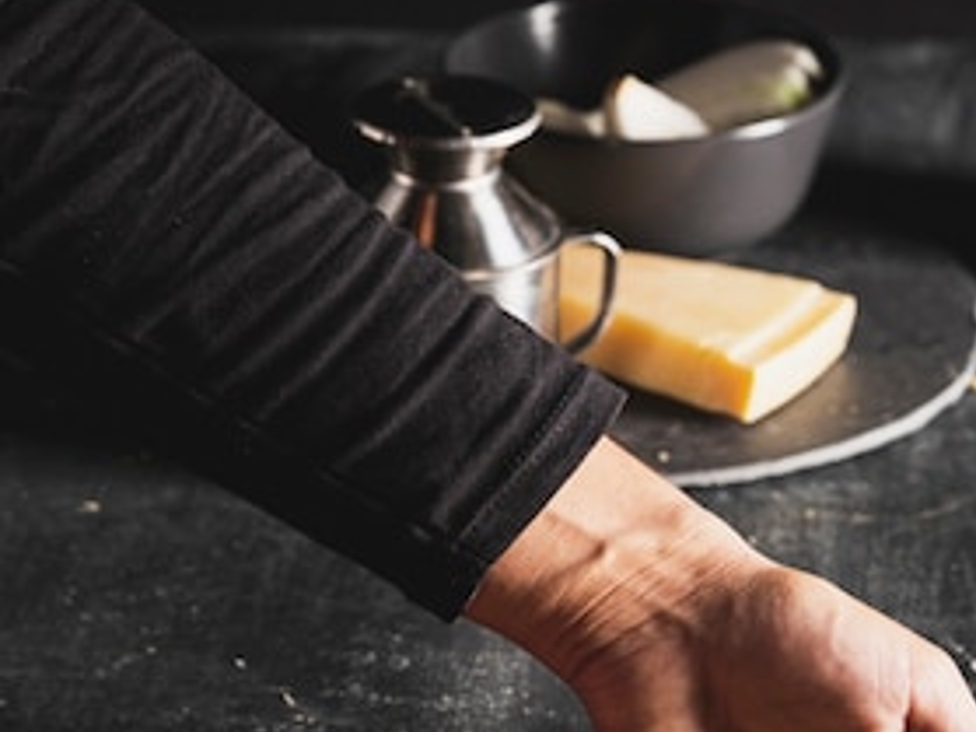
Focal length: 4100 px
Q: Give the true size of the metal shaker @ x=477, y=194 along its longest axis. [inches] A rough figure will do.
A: about 5 in
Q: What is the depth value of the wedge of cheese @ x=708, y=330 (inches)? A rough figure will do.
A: about 70 in
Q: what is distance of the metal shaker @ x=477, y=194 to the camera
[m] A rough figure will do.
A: about 1.74 m
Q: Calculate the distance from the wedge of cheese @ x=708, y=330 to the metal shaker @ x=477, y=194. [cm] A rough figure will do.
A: about 12 cm
